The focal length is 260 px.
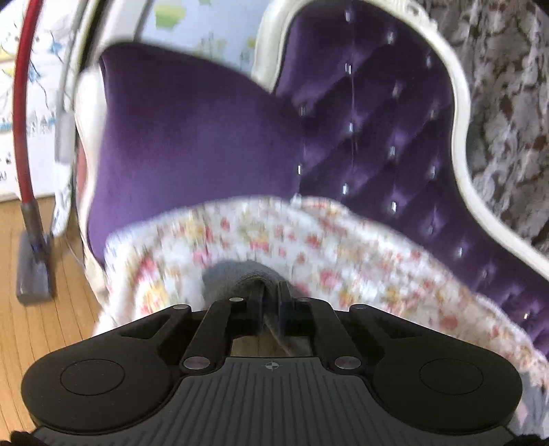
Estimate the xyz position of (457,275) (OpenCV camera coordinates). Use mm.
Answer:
(422, 105, 458)

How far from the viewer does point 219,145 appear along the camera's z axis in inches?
12.02

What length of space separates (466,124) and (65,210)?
1078 mm

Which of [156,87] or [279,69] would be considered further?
[279,69]

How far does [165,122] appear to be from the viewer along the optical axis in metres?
0.241

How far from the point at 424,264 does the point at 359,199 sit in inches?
7.41

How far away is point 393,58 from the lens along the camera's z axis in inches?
14.77

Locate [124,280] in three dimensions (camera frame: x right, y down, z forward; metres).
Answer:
(-0.128, 0.045, 0.194)

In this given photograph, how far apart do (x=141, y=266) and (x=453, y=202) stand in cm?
57.4

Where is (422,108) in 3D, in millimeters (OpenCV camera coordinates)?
(307, -245, 407)

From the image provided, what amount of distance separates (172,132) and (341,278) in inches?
9.99

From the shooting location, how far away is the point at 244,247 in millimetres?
268

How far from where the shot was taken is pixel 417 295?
0.326 metres

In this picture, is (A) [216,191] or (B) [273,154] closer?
(A) [216,191]

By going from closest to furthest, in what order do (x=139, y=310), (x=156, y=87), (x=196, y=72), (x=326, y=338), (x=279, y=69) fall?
(x=326, y=338) → (x=139, y=310) → (x=156, y=87) → (x=196, y=72) → (x=279, y=69)

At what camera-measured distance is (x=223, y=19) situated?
0.386 meters

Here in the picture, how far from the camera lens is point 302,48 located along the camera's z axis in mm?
361

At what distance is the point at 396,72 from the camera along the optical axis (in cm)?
38.5

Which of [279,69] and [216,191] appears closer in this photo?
[216,191]

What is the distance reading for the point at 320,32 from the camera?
13.73 inches

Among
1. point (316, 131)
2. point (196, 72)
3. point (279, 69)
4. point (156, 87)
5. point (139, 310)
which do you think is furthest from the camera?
point (316, 131)

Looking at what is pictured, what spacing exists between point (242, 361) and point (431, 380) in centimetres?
5.1

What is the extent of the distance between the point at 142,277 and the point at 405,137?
1.645 ft
